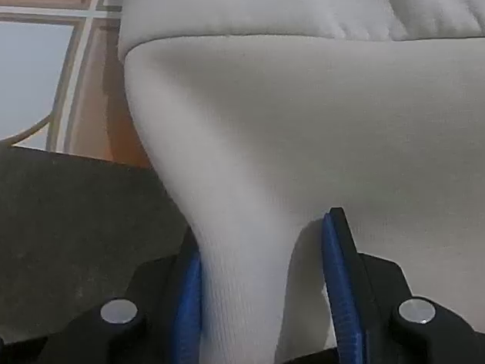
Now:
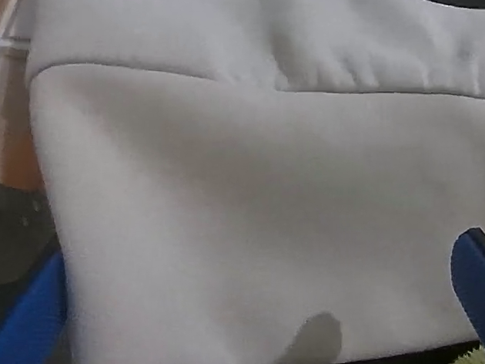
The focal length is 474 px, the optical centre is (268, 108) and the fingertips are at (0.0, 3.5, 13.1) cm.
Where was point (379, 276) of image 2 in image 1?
out of view
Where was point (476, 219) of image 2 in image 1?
out of view
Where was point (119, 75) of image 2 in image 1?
[219, 39]
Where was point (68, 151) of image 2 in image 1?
[170, 127]
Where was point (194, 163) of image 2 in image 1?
[305, 131]
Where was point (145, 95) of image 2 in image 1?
[248, 58]
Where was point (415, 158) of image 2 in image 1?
out of view
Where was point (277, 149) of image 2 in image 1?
[395, 108]
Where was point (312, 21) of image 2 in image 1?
out of view
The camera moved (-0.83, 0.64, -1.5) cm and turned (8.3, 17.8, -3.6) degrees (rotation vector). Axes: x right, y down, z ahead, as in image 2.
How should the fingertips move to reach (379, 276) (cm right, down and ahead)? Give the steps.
Same point in image 1: out of view, so can't triangulate
Depth: about 13.2 cm
Right of the camera: about 3.3 cm
Down from the camera: about 5.0 cm
Offset = (right, down, depth) - fingertips = (3.3, 5.0, 13.2) - (0.0, 3.5, 13.1) = (3.3, 1.5, 0.1) cm
Would the fingertips close on that exact spot? maybe
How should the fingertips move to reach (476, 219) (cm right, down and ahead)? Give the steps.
Same point in image 1: out of view, so can't triangulate
Depth: about 14.3 cm
Right of the camera: about 6.9 cm
Down from the camera: about 3.7 cm
Offset = (right, down, depth) - fingertips = (6.9, 3.7, 14.3) - (0.0, 3.5, 13.1) = (6.9, 0.2, 1.2) cm
Would the fingertips close on that exact spot? no
